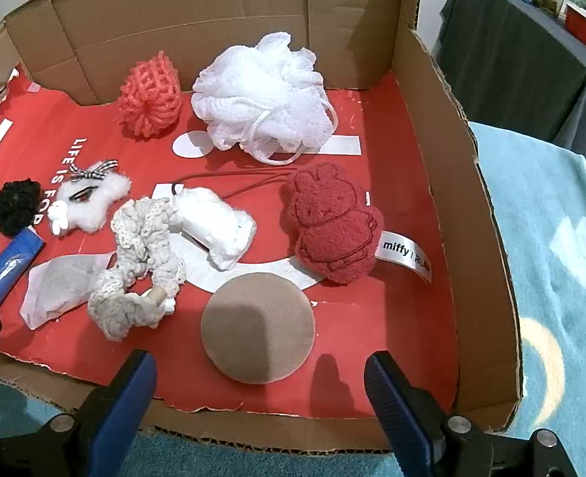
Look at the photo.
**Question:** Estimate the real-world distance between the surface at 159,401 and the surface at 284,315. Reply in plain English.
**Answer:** The surface at 284,315 lies at a distance from the surface at 159,401 of about 0.071 meters.

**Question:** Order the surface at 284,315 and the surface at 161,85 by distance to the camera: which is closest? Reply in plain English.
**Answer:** Of the two, the surface at 284,315 and the surface at 161,85, the one nearest the camera is the surface at 284,315.

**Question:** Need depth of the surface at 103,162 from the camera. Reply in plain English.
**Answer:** The surface at 103,162 is at a depth of 0.206 meters.

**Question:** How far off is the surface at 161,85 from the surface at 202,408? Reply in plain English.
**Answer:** The distance separating the surface at 202,408 and the surface at 161,85 is roughly 0.201 meters.

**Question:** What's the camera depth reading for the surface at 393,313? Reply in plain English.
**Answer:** Along the camera's viewing axis, the surface at 393,313 is 0.162 meters out.

